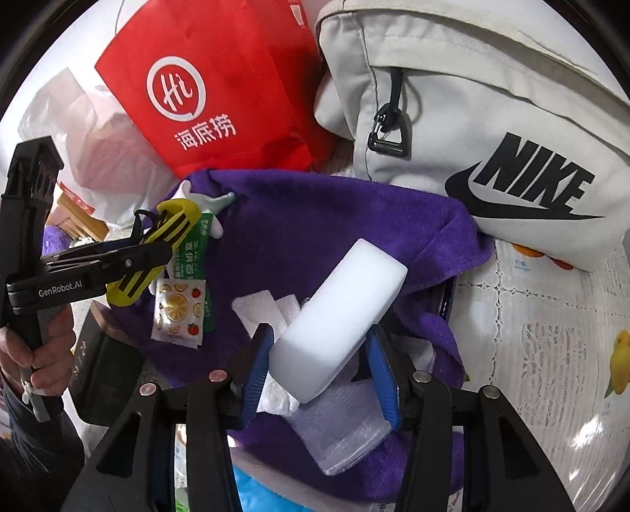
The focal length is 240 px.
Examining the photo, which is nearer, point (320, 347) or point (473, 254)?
point (320, 347)

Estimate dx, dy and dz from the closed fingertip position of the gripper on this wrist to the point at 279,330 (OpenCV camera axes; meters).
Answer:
(-0.027, 0.003, 0.020)

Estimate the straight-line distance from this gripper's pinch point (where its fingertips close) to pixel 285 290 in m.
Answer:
0.071

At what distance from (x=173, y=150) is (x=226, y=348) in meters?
0.262

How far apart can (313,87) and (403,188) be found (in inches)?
5.61

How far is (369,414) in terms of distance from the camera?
108mm

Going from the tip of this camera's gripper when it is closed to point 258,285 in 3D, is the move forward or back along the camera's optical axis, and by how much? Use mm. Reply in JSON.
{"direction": "forward", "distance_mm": 72}

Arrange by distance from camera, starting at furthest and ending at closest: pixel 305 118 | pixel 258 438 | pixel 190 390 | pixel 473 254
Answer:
pixel 305 118
pixel 473 254
pixel 258 438
pixel 190 390

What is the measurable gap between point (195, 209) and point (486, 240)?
240 mm

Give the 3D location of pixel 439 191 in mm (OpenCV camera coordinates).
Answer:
(90, -58, 161)

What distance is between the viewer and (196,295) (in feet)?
0.650

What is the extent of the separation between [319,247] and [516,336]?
0.176 meters

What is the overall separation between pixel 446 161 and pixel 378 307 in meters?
0.109

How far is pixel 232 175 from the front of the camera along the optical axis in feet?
0.815

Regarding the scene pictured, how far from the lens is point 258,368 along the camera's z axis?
0.082 m

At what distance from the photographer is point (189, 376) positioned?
0.537ft

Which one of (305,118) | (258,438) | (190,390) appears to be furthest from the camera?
(305,118)

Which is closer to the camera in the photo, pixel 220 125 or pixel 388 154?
pixel 388 154

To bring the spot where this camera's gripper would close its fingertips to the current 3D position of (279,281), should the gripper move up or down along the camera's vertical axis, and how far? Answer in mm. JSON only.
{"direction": "up", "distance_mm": 25}

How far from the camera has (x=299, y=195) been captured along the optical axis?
8.81 inches

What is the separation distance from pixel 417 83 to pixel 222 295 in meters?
0.226

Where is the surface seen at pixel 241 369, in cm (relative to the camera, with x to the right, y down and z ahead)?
(-2.7, 3.5, 7.6)

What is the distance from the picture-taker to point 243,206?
25.6 cm

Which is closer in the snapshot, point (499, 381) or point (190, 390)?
point (190, 390)

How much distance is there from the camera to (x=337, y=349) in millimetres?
94

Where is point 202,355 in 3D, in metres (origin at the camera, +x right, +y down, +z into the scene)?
(-0.101, 0.075, 0.181)

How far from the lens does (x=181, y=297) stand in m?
0.199
